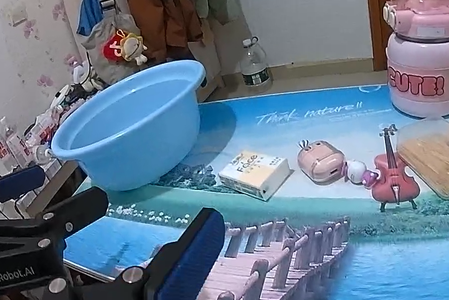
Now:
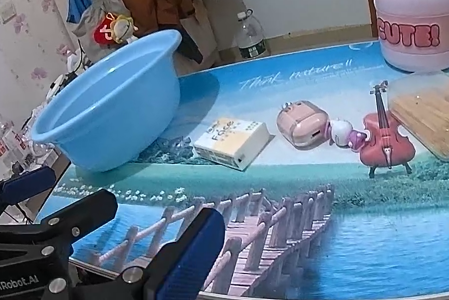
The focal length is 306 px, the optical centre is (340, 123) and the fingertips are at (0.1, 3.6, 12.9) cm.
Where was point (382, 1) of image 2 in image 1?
[395, 52]
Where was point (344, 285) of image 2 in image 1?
out of view
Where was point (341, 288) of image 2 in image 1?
out of view
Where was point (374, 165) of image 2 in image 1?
[385, 201]
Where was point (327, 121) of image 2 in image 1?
[344, 161]
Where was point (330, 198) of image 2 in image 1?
[346, 228]
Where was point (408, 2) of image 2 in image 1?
[418, 55]
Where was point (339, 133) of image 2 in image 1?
[354, 172]
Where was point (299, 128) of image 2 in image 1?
[319, 166]
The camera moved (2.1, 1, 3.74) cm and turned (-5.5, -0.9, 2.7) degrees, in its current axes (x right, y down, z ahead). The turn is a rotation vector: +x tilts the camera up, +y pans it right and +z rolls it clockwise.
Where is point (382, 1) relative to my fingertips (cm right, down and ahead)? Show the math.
Match in image 1: (395, 52)
Lens distortion: too large to triangulate
Depth ≈ 31.7 cm
Right of the camera ≈ 4.7 cm
Down from the camera ≈ -13.5 cm
Offset = (right, down, depth) - fingertips = (4.7, -13.5, 31.7) - (0.1, 3.6, 12.9) = (4.6, -17.1, 18.8) cm
Is that point where the fingertips would close? no
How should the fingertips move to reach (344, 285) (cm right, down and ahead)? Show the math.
Match in image 1: out of view, so can't triangulate
Depth ≈ 16.9 cm
Right of the camera ≈ 0.2 cm
Down from the camera ≈ 9.9 cm
Offset = (right, down, depth) - fingertips = (0.2, 9.9, 16.9) - (0.1, 3.6, 12.9) = (0.1, 6.3, 4.0) cm
Is that point where the fingertips would close? no
